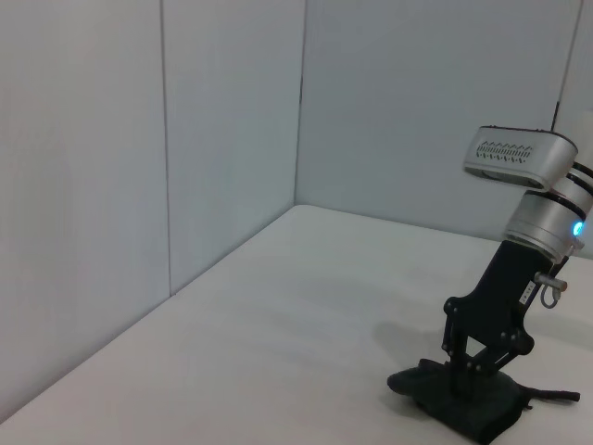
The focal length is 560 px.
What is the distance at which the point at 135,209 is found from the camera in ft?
2.007

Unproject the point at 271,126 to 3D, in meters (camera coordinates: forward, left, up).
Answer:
(0.890, 0.031, 0.156)

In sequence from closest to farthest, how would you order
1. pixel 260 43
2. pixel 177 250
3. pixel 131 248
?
pixel 131 248, pixel 177 250, pixel 260 43

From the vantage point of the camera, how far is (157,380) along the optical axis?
559 mm

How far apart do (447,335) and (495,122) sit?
46.5 cm

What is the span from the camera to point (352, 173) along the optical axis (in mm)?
996

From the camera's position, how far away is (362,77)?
3.056ft

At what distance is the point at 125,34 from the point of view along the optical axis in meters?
0.541

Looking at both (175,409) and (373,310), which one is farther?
(373,310)

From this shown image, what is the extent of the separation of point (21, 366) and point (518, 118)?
740 mm

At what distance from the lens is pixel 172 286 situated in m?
0.710

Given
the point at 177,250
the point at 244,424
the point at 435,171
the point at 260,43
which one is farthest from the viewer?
the point at 435,171

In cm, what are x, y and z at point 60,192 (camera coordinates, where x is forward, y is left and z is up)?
(50.7, 20.5, 2.9)

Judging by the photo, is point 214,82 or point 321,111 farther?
point 321,111

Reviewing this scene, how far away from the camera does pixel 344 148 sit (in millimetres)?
986

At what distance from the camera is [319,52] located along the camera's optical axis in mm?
945

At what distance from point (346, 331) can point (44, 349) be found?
32.3cm

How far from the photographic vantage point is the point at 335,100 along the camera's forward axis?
96.2 centimetres

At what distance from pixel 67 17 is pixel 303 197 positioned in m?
0.626

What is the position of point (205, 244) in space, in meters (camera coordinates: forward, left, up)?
(0.770, 0.116, -0.026)

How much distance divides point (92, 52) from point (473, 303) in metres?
0.406

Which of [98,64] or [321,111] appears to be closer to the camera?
[98,64]

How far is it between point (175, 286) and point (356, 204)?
0.414 m
